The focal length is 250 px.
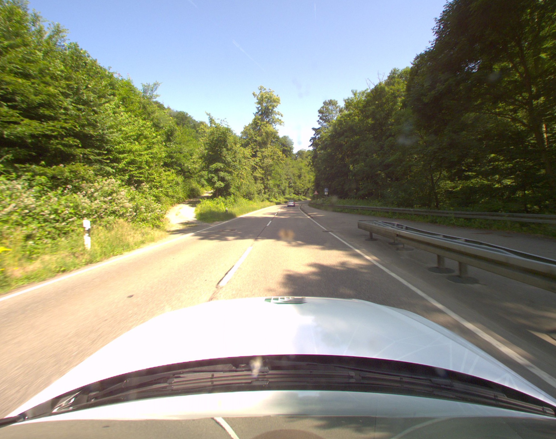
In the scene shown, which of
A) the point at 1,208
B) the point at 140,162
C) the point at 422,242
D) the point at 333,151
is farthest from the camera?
the point at 333,151

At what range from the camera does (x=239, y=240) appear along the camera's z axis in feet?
34.0

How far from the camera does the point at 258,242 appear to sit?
32.1 feet

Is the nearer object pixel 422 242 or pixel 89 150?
pixel 422 242

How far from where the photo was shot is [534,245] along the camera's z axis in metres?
7.64

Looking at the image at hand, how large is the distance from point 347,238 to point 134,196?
39.7 ft

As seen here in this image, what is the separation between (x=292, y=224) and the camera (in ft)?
56.3

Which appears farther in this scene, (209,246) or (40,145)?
(40,145)

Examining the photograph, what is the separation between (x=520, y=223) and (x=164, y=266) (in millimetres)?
13259

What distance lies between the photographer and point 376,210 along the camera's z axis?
2090cm

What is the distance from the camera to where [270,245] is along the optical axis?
9.17 m

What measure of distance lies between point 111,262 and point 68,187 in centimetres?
644

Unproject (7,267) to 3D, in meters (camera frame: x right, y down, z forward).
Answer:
(-5.55, 0.95, 5.38)

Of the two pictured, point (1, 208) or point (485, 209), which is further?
point (485, 209)

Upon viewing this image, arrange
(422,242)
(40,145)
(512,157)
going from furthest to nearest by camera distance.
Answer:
(512,157) > (40,145) > (422,242)

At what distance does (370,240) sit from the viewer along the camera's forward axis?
31.7 ft

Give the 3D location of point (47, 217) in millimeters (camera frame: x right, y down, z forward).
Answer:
(-7433, -90, 8283)

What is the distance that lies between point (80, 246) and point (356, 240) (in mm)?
9012

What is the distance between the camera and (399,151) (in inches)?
982

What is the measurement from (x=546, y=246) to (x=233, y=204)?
3097 cm

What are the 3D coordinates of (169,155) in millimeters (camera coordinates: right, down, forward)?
(-13013, -7677, 30282)

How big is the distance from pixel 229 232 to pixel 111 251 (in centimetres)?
604

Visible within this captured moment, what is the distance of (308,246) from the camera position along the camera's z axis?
8784 mm
